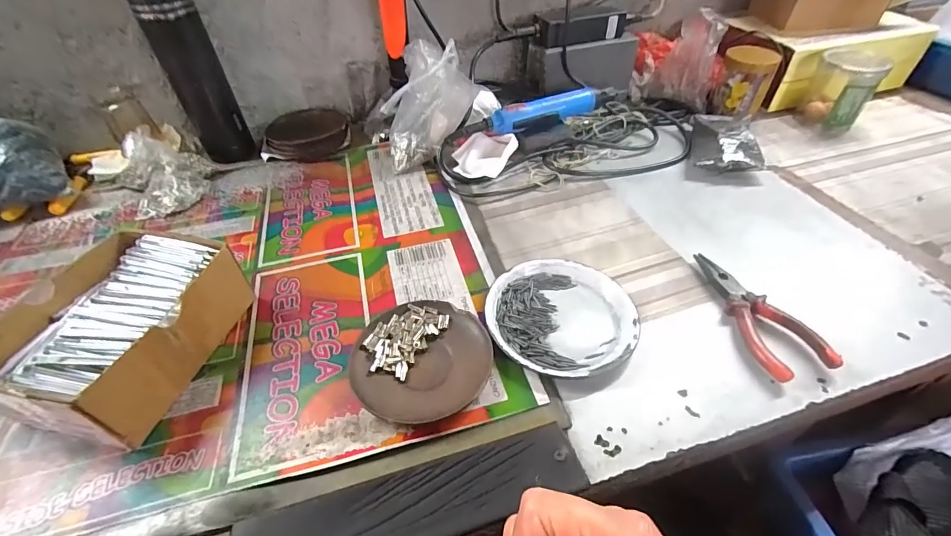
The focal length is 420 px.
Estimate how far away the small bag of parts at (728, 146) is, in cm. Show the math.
Opposite edges: (690, 157), (764, 157)
Real span across the view ≈ 10.3 cm
Apparent span = 764 − 690 = 74 px
Distance = focal length × real span ÷ apparent span = 420 × 10.3 ÷ 74 = 58.5 cm
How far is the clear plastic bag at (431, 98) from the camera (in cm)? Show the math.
Opposite edges: (456, 50), (393, 164)
Real span across the view ≈ 17.5 cm
Apparent span = √((456 − 393)² + (164 − 50)²) = 130 px
Distance = focal length × real span ÷ apparent span = 420 × 17.5 ÷ 130 = 56.5 cm
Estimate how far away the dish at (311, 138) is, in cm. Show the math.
Opposite edges: (263, 136), (350, 136)
Real span across the view ≈ 13.1 cm
Apparent span = 350 − 263 = 87 px
Distance = focal length × real span ÷ apparent span = 420 × 13.1 ÷ 87 = 63.2 cm
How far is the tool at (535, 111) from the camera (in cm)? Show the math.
Opposite edges: (487, 124), (596, 95)
Real span across the view ≈ 15.9 cm
Apparent span = √((596 − 487)² + (124 − 95)²) = 113 px
Distance = focal length × real span ÷ apparent span = 420 × 15.9 ÷ 113 = 59.1 cm
